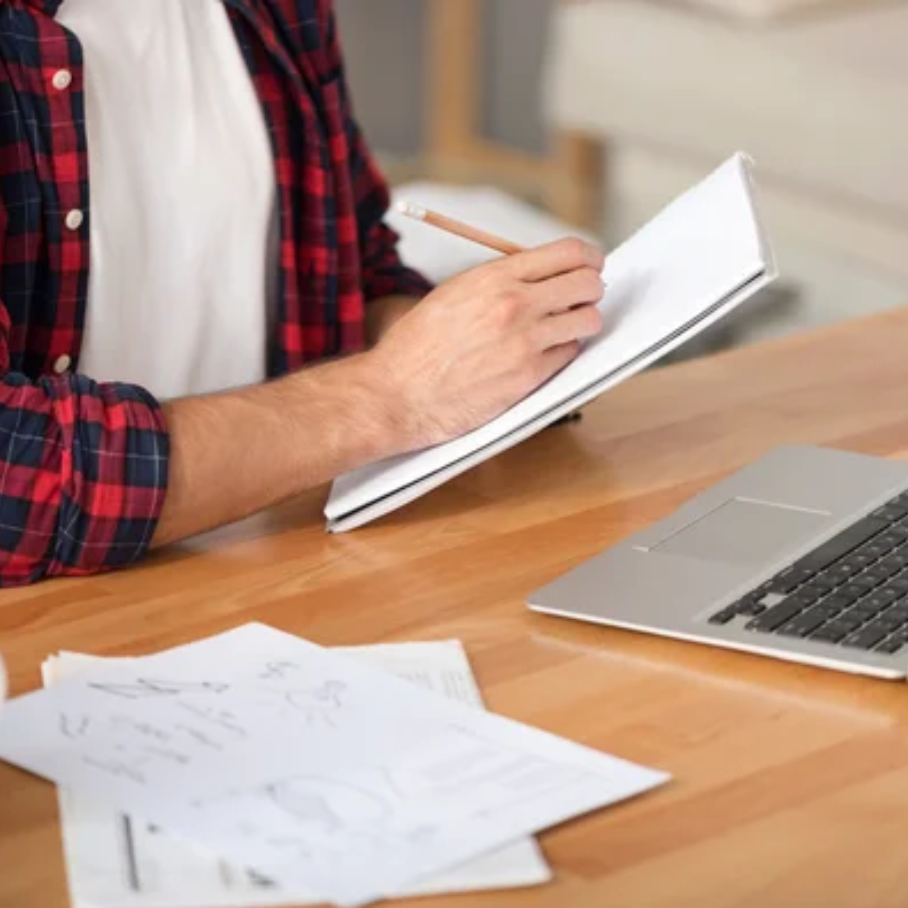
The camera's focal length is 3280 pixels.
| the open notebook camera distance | 198 centimetres. |
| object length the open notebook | 32 centimetres. |
